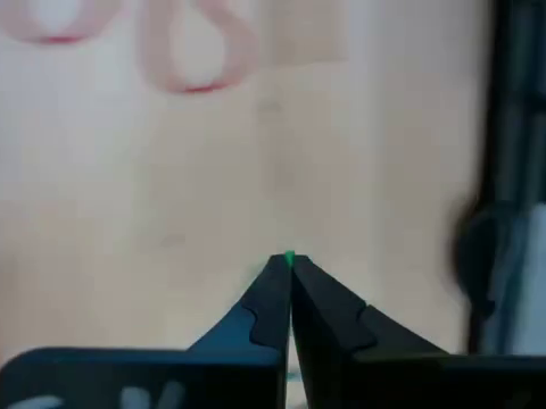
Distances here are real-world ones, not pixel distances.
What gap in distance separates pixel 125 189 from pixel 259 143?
64mm

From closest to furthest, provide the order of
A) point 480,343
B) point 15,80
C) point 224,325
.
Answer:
point 224,325 < point 15,80 < point 480,343

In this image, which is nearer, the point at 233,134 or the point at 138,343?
the point at 233,134

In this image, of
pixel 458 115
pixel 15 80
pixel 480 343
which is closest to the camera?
pixel 15 80

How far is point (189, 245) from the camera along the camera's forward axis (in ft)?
0.570

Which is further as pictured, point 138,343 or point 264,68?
point 138,343

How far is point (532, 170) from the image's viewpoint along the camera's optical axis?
0.581 feet

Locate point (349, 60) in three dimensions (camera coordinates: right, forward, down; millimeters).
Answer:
(32, 159, -61)

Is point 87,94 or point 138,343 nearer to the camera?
point 87,94

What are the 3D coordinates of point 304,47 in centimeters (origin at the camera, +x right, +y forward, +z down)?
(1.3, 15.6, -6.6)

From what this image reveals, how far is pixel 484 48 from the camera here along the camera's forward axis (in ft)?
0.537

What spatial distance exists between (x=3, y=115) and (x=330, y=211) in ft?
0.496

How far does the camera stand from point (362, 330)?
6.5 cm

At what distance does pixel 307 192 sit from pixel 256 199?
2.4cm

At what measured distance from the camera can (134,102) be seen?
0.154 meters

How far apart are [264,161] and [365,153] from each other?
1.81 inches

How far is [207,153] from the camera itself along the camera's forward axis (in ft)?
0.535

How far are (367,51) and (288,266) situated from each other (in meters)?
0.107

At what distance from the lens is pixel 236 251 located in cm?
17.7

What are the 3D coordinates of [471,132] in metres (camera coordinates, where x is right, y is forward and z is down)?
(0.089, 0.173, -0.033)

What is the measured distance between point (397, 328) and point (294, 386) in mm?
156

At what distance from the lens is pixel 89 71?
14.8 cm

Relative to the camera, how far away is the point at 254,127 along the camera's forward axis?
6.39 inches
